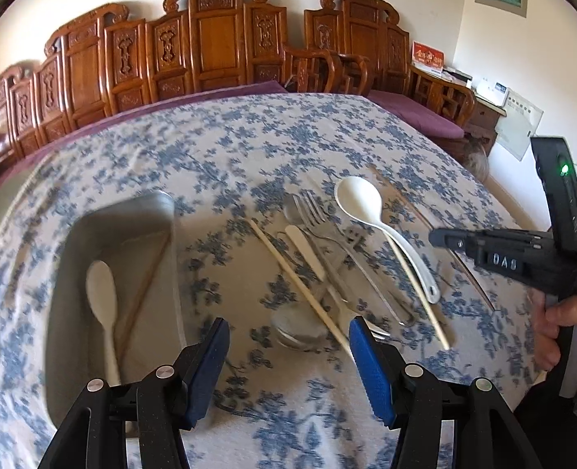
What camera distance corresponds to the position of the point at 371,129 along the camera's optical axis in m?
0.496

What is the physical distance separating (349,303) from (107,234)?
0.848ft

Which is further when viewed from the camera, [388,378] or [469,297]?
[469,297]

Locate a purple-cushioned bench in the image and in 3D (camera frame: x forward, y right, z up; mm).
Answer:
[426,115], at (995, 658, 593)

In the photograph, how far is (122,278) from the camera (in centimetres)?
21.2

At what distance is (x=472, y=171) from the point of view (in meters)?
1.371

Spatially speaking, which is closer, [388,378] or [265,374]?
[388,378]

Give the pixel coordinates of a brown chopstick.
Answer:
[145, 283]

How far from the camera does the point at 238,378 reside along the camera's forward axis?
16.2cm

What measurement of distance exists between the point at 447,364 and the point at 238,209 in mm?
272

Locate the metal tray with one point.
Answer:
[126, 209]

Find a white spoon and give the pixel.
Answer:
[101, 283]

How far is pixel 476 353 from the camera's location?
6.86 inches

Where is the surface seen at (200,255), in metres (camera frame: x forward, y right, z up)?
(0.239, -0.087, -0.020)

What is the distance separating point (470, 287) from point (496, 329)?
0.198ft

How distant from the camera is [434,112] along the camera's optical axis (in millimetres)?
1149

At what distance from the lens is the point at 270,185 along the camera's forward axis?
324 millimetres

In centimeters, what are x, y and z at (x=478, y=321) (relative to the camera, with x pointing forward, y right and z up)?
(19.8, 20.1, -8.6)

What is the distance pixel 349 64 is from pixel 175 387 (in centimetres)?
106.6

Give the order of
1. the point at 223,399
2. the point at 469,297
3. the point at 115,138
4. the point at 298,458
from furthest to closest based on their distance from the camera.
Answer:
the point at 115,138 → the point at 469,297 → the point at 223,399 → the point at 298,458

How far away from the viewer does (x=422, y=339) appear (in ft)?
0.616
